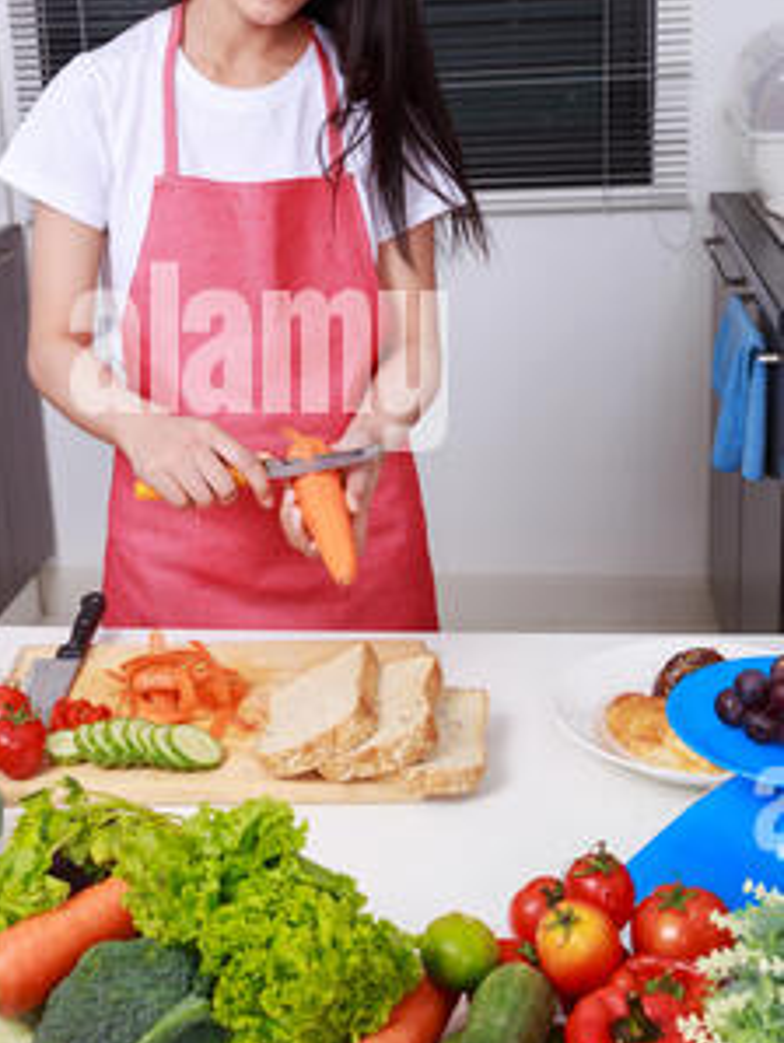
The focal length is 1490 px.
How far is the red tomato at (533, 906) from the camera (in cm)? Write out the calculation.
Opposite edges: (555, 876), (513, 939)
Real span across the line of sight ≈ 4.8 cm
Span in the image = sqrt((555 - 513)^2 + (939 - 876)^2) = 76 px
Depth = focal length * real span / span in the image = 1490 * 4.8 / 76 = 94.1 cm
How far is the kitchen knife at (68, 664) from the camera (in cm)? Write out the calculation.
Opposite edges: (104, 604), (30, 705)
Real span across the line of sight ≈ 11.9 cm
Span in the image = sqrt((104 - 30)^2 + (705 - 604)^2) = 125 px
Depth = focal length * real span / span in the image = 1490 * 11.9 / 125 = 141.8 cm
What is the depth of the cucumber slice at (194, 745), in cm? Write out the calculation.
Opposite edges: (173, 748), (224, 748)
Real span across the line of sight ≈ 4.3 cm
Span in the image = 224 - 173 = 51 px
Depth = focal length * real span / span in the image = 1490 * 4.3 / 51 = 125.6 cm
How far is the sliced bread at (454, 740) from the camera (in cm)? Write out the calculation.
Opposite edges: (482, 689), (417, 801)
Real span across the line of sight ≈ 10.6 cm
Span in the image = sqrt((482 - 417)^2 + (801 - 689)^2) = 129 px
Depth = focal length * real span / span in the image = 1490 * 10.6 / 129 = 122.4 cm
